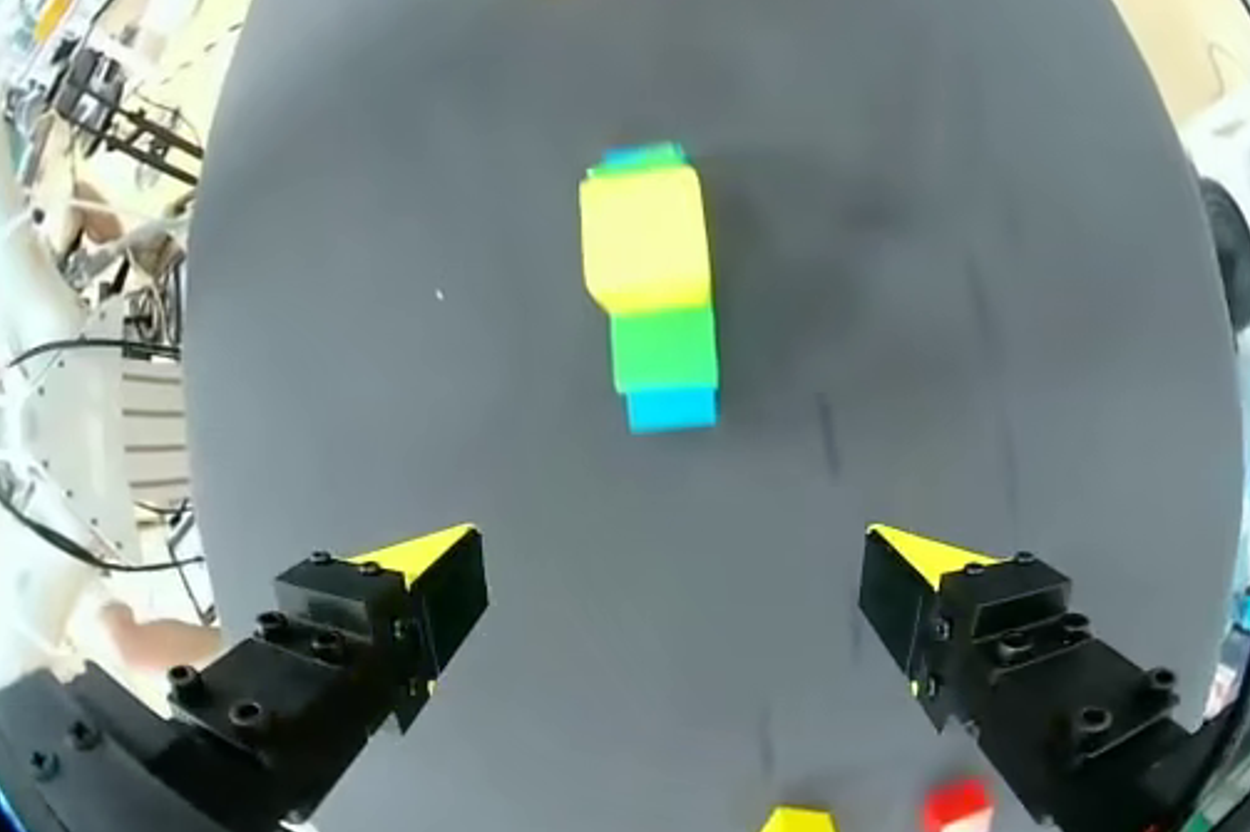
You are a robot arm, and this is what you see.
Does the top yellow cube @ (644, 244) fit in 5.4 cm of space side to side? yes
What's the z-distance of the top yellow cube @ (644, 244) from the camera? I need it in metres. 0.127 m.
